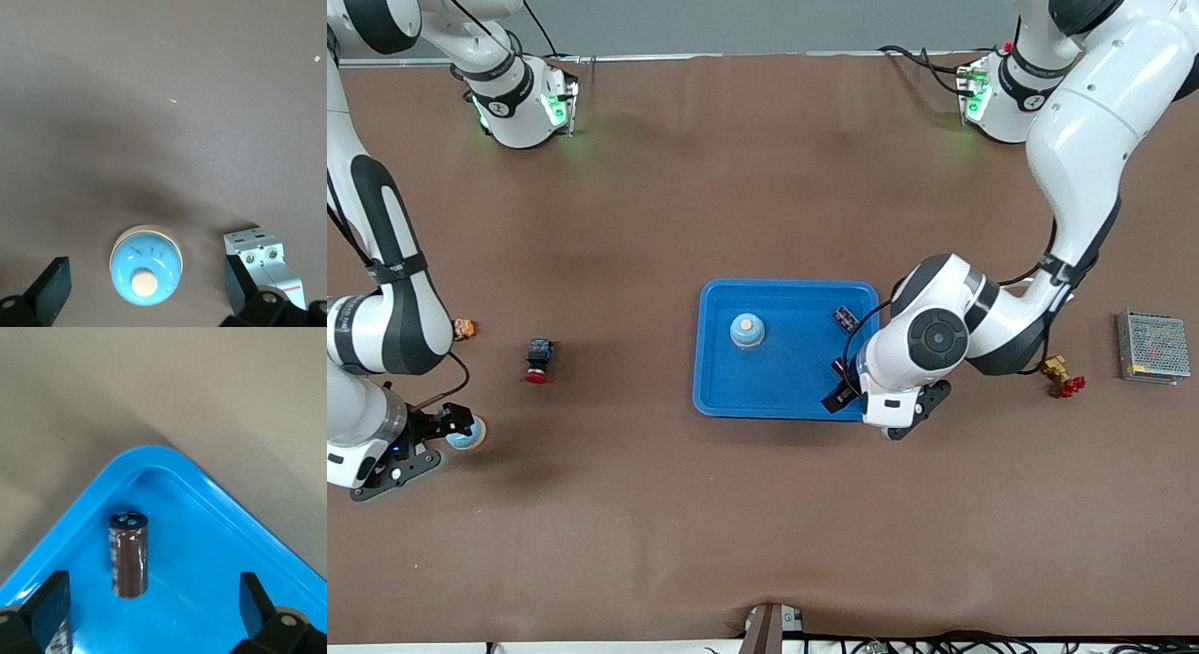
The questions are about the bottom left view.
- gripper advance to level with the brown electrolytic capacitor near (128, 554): 1.7 in
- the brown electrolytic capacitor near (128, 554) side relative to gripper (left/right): left
